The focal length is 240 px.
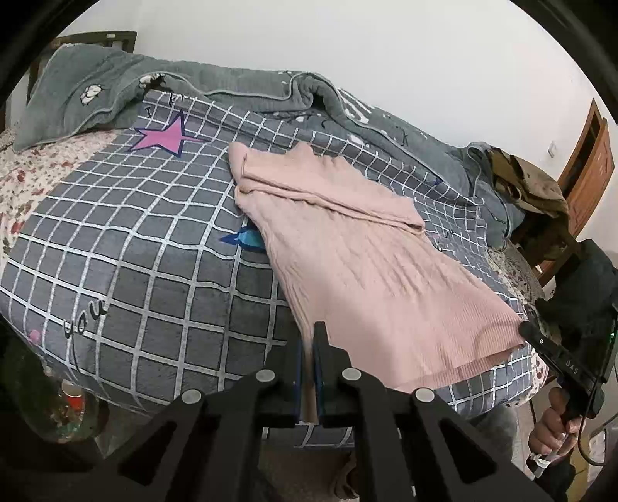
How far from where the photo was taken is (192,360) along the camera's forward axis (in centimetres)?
17.5

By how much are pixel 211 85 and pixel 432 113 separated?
87.5 cm

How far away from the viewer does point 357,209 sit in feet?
1.212

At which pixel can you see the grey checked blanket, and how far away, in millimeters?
(135, 251), 194 millimeters

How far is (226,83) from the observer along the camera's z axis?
43.3 cm

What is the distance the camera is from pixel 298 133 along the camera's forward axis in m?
0.475

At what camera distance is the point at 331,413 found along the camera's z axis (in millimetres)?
64

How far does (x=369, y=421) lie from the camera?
5.5 cm

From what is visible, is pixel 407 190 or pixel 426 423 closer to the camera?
pixel 426 423

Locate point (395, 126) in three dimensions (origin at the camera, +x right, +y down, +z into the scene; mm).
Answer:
(284, -451, 619)

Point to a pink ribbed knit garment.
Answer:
(348, 247)

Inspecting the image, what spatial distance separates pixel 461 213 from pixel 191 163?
75.3 centimetres

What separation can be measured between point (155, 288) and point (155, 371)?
0.077 metres

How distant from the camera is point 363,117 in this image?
590 mm

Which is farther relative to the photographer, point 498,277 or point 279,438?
point 498,277

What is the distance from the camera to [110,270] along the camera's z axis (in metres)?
0.174

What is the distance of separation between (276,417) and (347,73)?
3.355 ft

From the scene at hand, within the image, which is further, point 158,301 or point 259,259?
point 259,259

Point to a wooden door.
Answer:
(591, 170)

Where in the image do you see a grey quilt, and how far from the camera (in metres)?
(240,85), 0.446 metres

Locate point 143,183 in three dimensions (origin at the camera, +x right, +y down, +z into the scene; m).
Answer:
(-0.229, -0.120, 0.261)
